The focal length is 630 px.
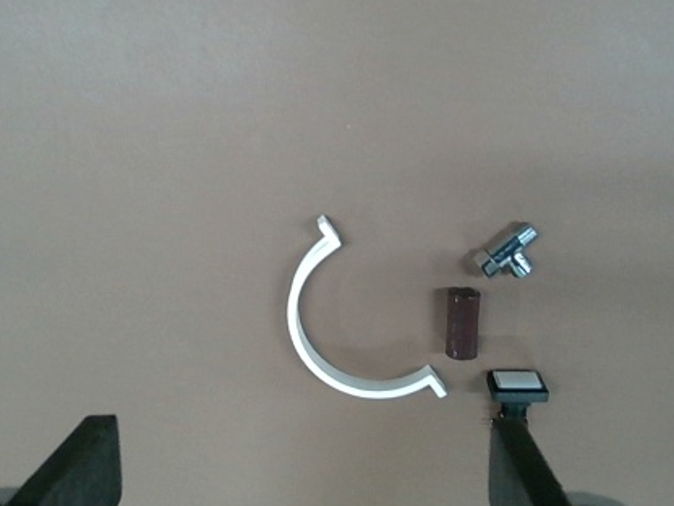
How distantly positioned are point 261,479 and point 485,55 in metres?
0.453

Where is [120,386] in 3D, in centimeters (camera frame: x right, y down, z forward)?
(-20.6, 12.7, 60.9)

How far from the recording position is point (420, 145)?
1.803 ft

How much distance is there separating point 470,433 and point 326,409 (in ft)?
0.467

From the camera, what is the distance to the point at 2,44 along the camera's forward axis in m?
0.531

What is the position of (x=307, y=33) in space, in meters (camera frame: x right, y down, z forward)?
(-0.025, -0.188, 0.526)

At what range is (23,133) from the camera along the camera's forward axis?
550mm

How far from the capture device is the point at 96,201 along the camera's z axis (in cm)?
56.4

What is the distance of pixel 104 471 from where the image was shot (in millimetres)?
148

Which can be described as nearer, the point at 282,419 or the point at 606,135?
the point at 606,135

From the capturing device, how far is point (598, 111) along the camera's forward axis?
541mm

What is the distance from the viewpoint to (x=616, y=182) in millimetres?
556

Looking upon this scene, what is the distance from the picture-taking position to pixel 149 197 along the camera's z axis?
56.3 cm

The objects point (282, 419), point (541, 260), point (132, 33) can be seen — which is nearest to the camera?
point (132, 33)

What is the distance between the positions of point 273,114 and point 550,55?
0.245 metres

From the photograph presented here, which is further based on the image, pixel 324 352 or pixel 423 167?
pixel 324 352

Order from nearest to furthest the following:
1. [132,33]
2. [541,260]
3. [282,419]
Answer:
[132,33] → [541,260] → [282,419]

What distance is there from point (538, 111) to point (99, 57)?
1.260 ft

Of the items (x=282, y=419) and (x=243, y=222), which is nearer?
(x=243, y=222)

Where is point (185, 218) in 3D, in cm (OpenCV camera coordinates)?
(-13.6, -3.2, 56.8)

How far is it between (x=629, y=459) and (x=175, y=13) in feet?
1.960

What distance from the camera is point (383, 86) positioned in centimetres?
53.7

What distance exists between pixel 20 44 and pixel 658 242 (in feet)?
1.948
